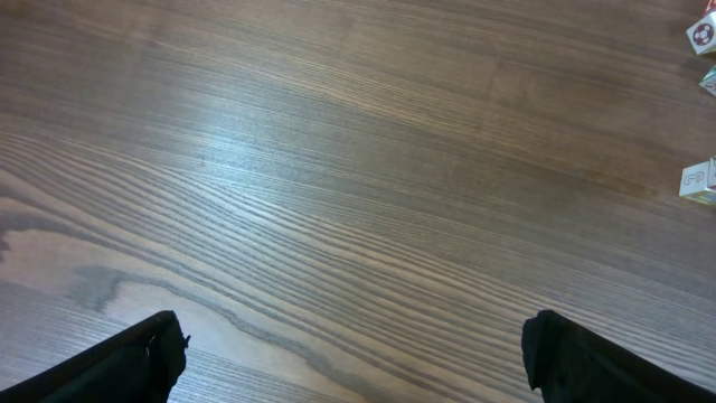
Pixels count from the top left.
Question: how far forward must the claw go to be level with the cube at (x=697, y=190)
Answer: Approximately 0.240 m.

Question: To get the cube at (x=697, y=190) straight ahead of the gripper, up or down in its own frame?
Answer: Down.

